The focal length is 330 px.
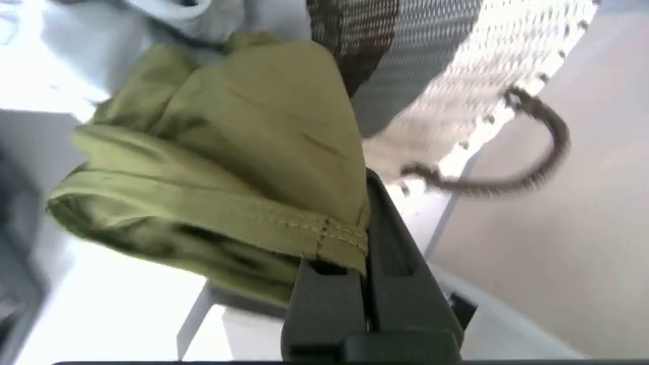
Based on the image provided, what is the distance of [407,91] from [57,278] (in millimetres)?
667

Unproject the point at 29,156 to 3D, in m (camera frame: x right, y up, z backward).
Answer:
(-0.464, 0.042, -0.515)

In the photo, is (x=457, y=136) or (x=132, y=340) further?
(x=132, y=340)

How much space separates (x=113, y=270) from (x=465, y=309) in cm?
95.2

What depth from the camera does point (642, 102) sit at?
69.9 centimetres

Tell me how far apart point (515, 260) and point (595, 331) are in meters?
0.195

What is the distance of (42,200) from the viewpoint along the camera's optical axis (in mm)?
536

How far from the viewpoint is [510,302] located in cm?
76.4

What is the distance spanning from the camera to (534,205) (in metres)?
0.792

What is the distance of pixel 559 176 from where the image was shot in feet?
2.529

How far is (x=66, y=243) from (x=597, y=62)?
1208 mm

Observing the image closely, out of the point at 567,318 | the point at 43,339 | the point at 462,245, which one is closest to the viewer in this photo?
the point at 43,339

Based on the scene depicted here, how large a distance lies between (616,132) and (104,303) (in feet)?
3.687

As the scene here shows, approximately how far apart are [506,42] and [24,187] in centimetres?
73.1

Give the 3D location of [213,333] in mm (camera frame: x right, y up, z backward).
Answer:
(-194, -268, -583)

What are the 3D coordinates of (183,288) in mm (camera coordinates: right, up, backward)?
(-290, -220, -681)

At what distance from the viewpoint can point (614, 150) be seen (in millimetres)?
709

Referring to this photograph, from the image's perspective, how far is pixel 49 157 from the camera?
0.526m

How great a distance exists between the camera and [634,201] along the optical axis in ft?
2.166

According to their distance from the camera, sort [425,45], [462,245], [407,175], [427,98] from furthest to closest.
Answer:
[462,245] > [425,45] > [427,98] > [407,175]

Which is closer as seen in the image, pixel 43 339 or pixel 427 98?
pixel 427 98

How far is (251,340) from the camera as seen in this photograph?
1.898 feet

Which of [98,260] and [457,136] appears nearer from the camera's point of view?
[457,136]
